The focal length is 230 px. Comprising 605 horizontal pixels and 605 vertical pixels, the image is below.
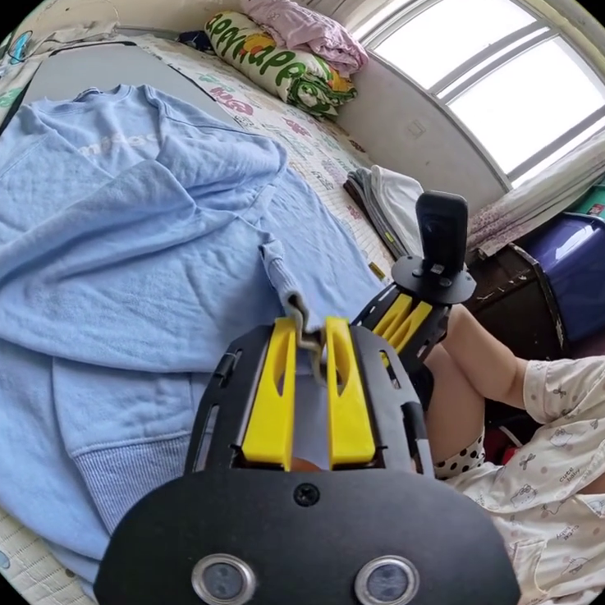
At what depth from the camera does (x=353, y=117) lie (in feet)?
6.724

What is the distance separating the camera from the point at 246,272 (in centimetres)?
39.7

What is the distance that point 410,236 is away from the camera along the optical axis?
3.202 ft

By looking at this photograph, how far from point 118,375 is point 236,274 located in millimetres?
238

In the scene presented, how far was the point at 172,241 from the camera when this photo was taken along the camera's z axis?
12.65 inches

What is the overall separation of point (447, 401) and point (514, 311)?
0.906 meters

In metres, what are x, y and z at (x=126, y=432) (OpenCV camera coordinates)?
(-0.204, 0.144, 0.190)

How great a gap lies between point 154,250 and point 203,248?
83 millimetres

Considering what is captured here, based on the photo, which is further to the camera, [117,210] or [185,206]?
[185,206]

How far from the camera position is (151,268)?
0.973 feet

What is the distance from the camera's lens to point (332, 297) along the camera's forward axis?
524 mm

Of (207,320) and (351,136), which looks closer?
(207,320)

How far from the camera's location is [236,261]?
0.392m

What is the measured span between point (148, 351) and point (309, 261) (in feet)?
1.281

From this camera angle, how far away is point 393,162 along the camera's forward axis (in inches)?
81.00

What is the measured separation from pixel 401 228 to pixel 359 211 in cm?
21.3

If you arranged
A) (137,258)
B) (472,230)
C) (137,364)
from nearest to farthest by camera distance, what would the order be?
(137,364), (137,258), (472,230)

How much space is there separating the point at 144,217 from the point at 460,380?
920 millimetres

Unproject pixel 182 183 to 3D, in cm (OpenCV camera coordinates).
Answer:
(-19.3, -19.2, 31.5)

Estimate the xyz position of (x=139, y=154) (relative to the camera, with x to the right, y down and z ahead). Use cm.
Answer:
(-35.8, -32.5, 36.8)

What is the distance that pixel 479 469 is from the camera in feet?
1.731

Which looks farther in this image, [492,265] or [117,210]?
[492,265]

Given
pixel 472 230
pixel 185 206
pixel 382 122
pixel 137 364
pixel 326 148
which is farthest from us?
pixel 382 122
